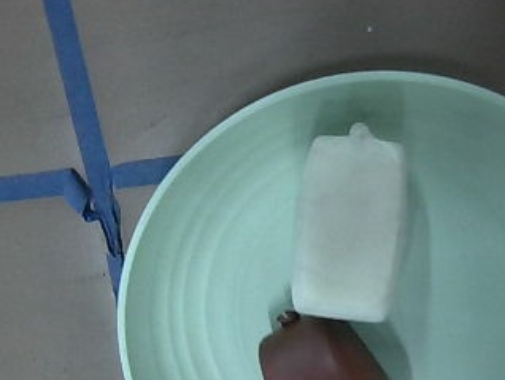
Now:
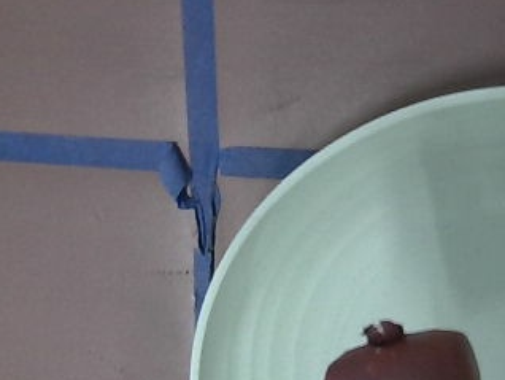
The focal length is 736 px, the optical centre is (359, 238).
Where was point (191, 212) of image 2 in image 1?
[97, 223]
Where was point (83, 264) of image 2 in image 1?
[15, 286]
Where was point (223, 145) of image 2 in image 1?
[112, 164]
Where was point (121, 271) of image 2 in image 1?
[48, 285]
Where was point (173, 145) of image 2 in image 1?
[72, 171]
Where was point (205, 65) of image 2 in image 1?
[85, 102]
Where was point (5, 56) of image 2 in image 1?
out of view
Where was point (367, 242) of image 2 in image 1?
[245, 221]
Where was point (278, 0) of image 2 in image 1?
[134, 39]
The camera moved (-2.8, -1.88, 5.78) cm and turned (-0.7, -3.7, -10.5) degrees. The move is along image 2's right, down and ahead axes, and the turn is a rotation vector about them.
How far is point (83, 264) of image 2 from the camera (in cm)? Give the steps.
Same point in image 1: (15, 286)
Lens distortion: small
Corrected for the turn = (15, 286) rotated by (0.7, 3.7, 10.5) degrees = (69, 218)
Parallax in y = 218 − 264 = -46 px
Pixels from centre = 218 − 238 = -20 px
Depth = (focal length × move down − pixels from centre × move ahead) / parallax = (736 × (-1.88) − (-20) × 5.78) / (-46) = (-1383.68 − (-115.6)) / (-46) = -1268.08 / (-46) = 27.6 cm
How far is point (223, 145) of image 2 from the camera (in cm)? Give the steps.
Same point in image 1: (112, 164)
Lens distortion: small
Corrected for the turn = (112, 164) rotated by (0.7, 3.7, 10.5) degrees = (181, 118)
Parallax in x = 181 − 223 = -42 px
Pixels from centre = 181 − 359 = -178 px
Depth = (focal length × move right − pixels from centre × move ahead) / parallax = (736 × (-2.8) − (-178) × 5.78) / (-42) = (-2060.8 − (-1028.84)) / (-42) = -1031.96 / (-42) = 24.6 cm
